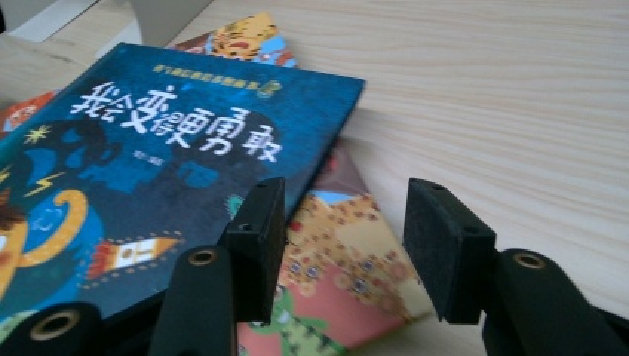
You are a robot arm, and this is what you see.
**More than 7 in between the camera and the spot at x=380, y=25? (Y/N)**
Y

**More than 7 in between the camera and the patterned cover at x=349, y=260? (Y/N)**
N

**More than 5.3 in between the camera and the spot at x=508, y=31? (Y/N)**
Y

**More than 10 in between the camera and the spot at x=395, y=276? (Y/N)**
N

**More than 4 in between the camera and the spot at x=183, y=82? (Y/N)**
Y

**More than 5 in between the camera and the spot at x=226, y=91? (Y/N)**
Y

